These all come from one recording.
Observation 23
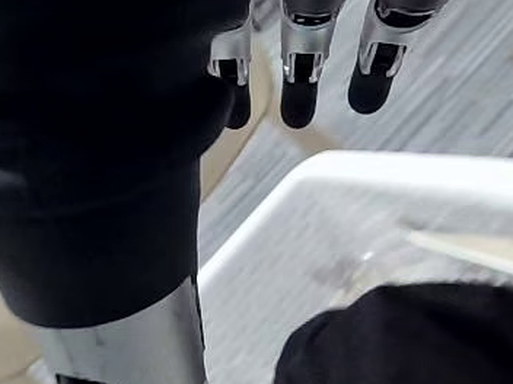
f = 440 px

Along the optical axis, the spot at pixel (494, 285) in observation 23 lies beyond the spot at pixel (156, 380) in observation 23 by 161 mm.
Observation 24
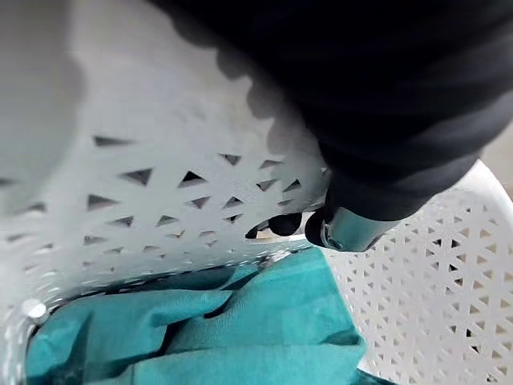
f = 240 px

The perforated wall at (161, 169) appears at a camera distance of 60 mm.
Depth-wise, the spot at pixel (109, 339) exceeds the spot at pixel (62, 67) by 80 mm.
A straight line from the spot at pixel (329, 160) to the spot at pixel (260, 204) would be 28 mm long.
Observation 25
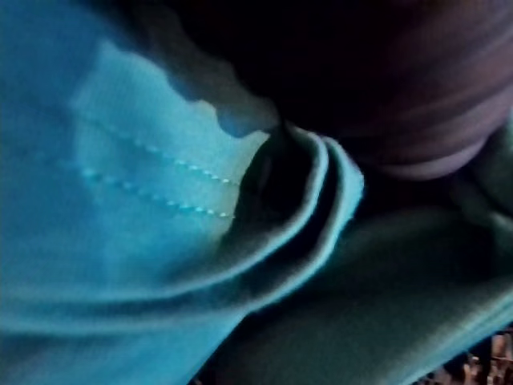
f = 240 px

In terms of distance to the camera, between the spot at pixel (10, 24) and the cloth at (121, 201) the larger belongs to the cloth at (121, 201).
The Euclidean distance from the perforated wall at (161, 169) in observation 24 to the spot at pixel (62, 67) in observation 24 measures 28 mm.
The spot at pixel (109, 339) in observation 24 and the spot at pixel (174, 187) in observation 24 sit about 96 mm from each other.
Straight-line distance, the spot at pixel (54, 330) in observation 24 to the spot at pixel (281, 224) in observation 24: 124 mm.
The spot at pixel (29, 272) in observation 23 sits 54 mm from the camera.
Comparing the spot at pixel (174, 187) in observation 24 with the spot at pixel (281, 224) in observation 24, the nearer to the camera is the spot at pixel (174, 187) in observation 24.
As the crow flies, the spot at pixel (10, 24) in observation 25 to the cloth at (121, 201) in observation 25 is 33 mm.
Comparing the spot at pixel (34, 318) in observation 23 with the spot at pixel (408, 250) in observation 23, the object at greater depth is the spot at pixel (408, 250) in observation 23.
